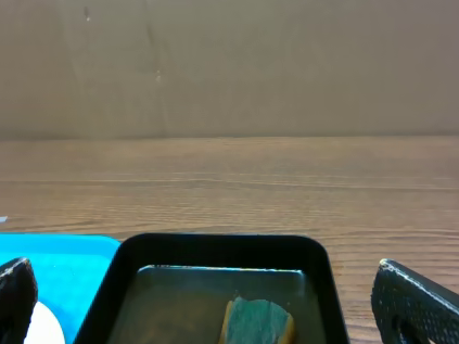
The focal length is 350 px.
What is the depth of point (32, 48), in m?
0.603
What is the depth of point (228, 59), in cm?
56.3
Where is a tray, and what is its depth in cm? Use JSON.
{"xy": [177, 274], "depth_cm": 33.8}
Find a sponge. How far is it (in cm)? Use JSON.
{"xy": [259, 323], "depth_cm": 25.2}
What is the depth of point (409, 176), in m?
0.468
